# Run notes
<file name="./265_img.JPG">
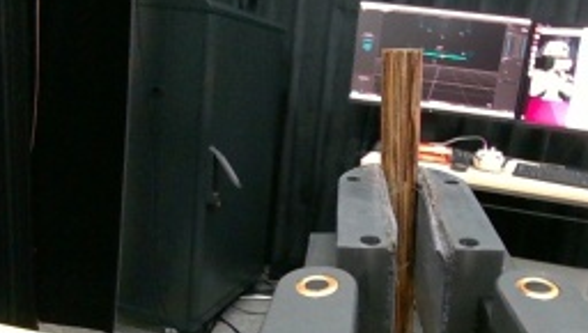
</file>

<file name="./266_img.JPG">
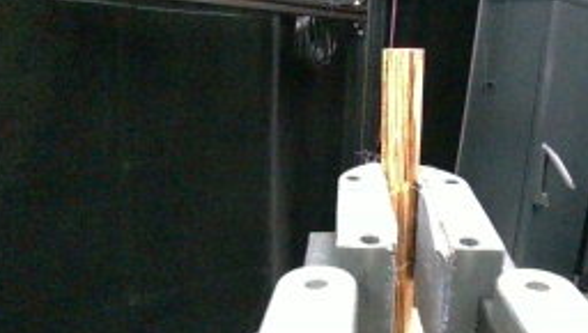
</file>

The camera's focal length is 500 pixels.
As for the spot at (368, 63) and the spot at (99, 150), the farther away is the spot at (368, 63).
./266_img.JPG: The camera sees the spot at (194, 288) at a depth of 4.3 ft.
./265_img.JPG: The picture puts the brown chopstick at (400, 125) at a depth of 0.3 ft.
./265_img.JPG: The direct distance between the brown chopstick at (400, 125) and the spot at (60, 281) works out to 5.5 ft.
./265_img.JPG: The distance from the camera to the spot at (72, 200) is 5.0 ft.
